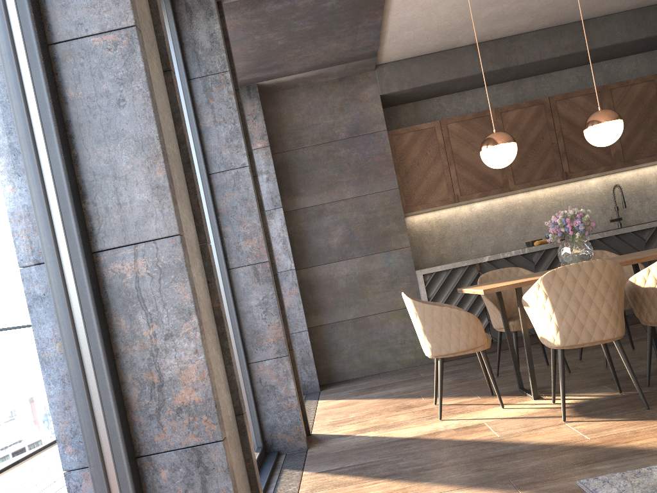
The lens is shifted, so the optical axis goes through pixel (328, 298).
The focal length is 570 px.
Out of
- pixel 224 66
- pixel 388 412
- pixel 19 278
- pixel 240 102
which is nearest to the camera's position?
pixel 19 278

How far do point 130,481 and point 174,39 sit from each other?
2.82 metres

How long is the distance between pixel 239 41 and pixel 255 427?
118 inches

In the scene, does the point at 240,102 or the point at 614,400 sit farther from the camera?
the point at 240,102

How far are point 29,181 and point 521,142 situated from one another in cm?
533

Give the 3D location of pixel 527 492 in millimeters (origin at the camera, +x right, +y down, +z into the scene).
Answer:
(802, 781, 2288)

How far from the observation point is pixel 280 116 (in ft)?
18.8

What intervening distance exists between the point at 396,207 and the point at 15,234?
4.69 m

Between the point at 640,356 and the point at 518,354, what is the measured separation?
939 mm

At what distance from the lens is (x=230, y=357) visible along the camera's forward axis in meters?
1.95

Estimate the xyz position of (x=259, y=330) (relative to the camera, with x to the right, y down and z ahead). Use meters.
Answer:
(-0.43, 0.20, 3.53)

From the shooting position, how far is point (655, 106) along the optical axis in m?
5.76

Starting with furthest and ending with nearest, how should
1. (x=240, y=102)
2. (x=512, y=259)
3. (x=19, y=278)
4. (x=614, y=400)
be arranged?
(x=512, y=259), (x=240, y=102), (x=614, y=400), (x=19, y=278)

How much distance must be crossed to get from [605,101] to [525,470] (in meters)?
4.70

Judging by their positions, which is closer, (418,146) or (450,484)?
(450,484)

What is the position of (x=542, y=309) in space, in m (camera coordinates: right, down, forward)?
(1.17, 0.06, 3.10)

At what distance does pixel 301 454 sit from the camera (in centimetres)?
346

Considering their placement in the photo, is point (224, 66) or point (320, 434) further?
point (320, 434)

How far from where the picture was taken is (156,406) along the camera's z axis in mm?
1627

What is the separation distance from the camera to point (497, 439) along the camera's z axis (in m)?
3.00

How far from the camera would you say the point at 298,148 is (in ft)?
18.8

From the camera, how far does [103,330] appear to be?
62.5 inches

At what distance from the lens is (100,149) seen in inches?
63.4
